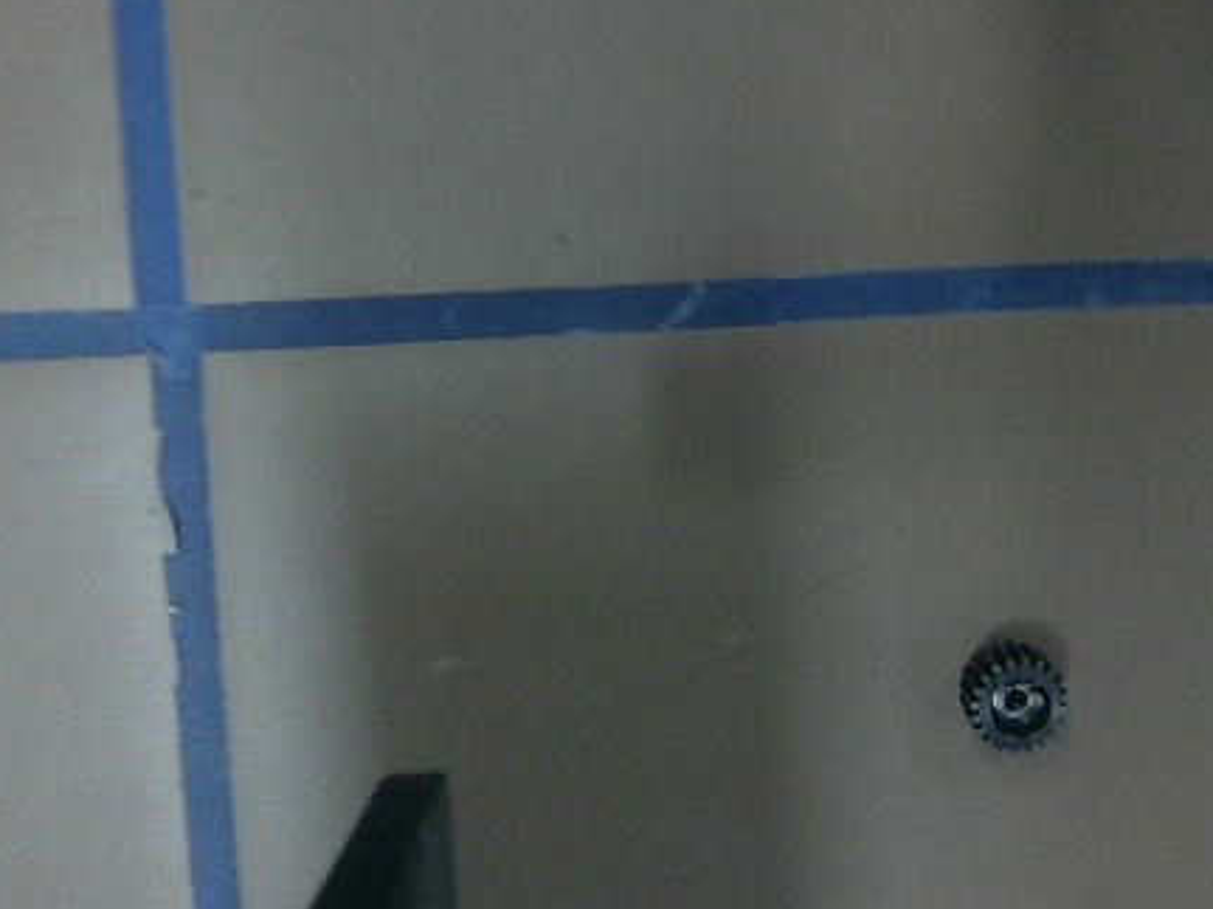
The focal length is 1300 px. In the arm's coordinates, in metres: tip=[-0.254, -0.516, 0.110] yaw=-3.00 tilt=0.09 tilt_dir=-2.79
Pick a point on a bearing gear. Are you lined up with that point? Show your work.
Bearing gear: at (1017, 702)
Going straight down, the gripper lands at: (753, 546)
Offset right in the image: about 0.057 m
Offset up in the image: about -0.037 m
Image right, in the arm's axes = (cos(yaw), sin(yaw)) = (cos(-3.00), sin(-3.00)) = (-0.990, -0.141)
Image up, in the arm's axes = (-sin(yaw), cos(yaw)) = (0.141, -0.990)
Move = offset right * image right + offset up * image up = 0.057 * (-0.990, -0.141) + (-0.037) * (0.141, -0.990) = (-0.062, 0.029) m
New position = tip + move = (-0.254, -0.516) + (-0.062, 0.029) = (-0.316, -0.487) m
Distance to move = sqrt((-0.062)^2 + 0.029^2) = 0.068 m
Lined up (within 0.02 m)? 0.068 >= 0.02, so no
